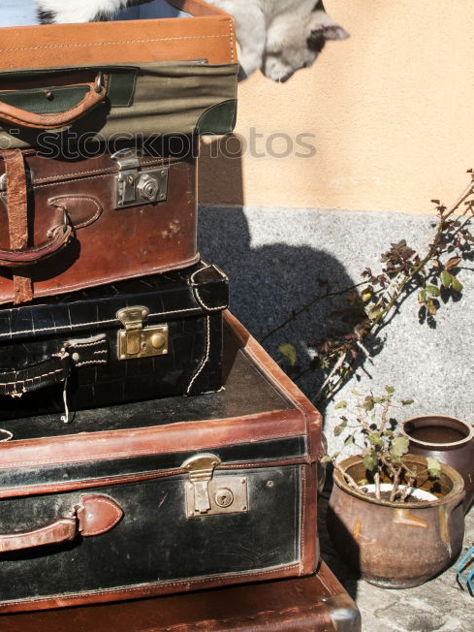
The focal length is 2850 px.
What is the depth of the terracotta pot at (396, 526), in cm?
413.8
